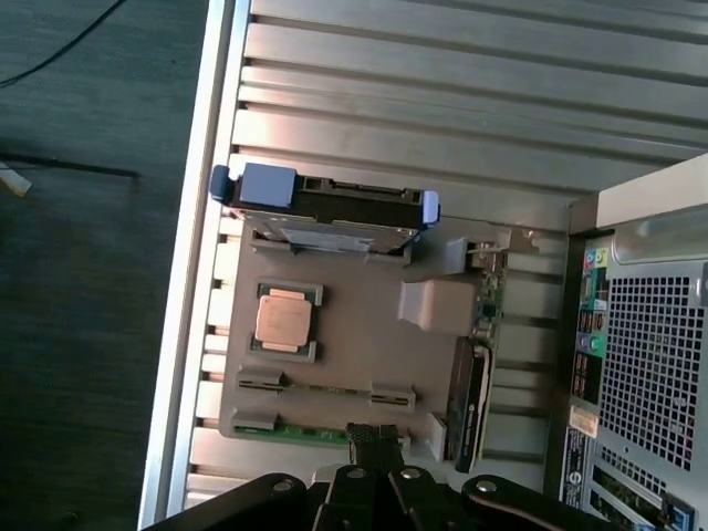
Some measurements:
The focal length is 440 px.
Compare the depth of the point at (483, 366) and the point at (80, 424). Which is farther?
the point at (80, 424)

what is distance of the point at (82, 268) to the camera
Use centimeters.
120.6 cm

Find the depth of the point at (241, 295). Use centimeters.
37.2 cm

